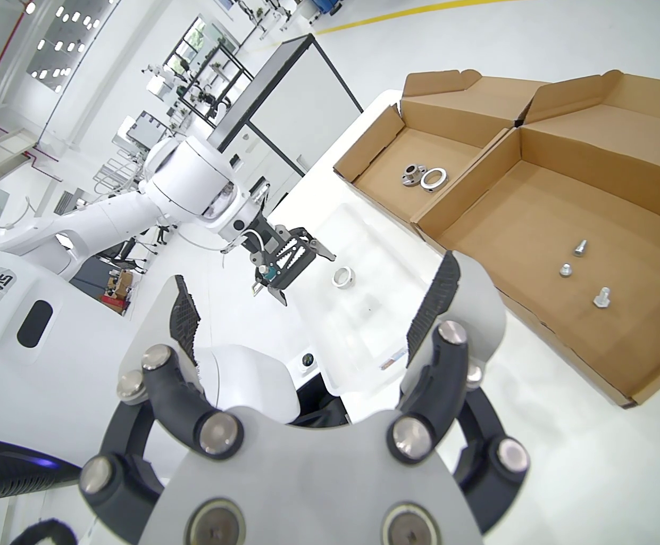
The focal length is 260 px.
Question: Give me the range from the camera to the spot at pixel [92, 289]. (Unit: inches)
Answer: Roughly 152.5 inches.

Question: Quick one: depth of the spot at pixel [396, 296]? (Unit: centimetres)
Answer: It's about 45.8 centimetres away.

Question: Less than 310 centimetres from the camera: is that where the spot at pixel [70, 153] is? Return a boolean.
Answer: False

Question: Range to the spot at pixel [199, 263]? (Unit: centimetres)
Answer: I'd say 324.6 centimetres.

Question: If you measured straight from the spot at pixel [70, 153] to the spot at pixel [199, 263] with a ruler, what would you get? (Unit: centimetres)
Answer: Close to 439.0 centimetres.

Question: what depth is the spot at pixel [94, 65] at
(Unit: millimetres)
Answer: About 3996 millimetres from the camera.

